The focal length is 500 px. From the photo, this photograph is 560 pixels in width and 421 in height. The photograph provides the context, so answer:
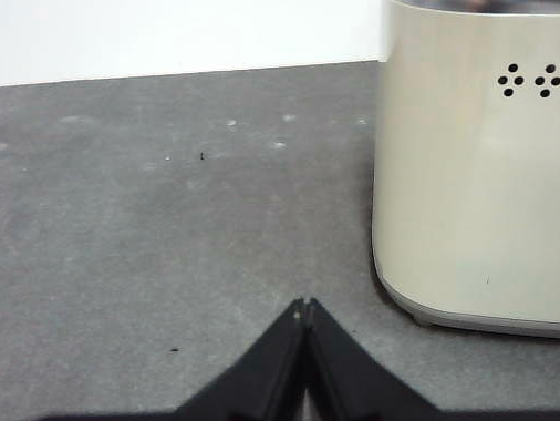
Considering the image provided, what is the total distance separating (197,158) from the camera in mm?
495

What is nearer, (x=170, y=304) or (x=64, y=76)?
(x=170, y=304)

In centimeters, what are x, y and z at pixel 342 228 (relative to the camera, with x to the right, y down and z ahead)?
(4.7, 1.4, 37.6)

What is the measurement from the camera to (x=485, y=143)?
0.674 feet

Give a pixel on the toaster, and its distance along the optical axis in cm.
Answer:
(518, 158), 20.5 cm

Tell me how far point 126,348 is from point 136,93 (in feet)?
1.51

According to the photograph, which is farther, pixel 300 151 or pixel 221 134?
pixel 221 134

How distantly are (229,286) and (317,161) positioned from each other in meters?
0.19

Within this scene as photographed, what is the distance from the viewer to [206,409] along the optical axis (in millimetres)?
79

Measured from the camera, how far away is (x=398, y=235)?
0.846 ft

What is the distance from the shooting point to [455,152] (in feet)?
0.70

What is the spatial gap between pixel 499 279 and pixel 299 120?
0.36 meters

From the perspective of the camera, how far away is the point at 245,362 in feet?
0.31

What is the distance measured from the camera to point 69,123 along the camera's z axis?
595 millimetres

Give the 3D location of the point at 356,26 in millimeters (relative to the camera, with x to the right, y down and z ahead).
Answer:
(110, -264, 717)

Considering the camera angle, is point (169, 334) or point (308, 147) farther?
point (308, 147)

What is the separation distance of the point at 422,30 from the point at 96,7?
605mm

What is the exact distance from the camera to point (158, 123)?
1.899ft
